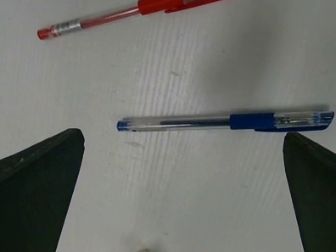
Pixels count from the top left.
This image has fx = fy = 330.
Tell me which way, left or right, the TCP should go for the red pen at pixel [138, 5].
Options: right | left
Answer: left
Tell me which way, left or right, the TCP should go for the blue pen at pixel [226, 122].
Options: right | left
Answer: right
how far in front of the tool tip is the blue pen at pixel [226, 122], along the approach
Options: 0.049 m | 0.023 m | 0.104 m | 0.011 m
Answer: 0.049 m
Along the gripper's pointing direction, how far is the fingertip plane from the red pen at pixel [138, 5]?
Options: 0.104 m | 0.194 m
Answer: 0.104 m
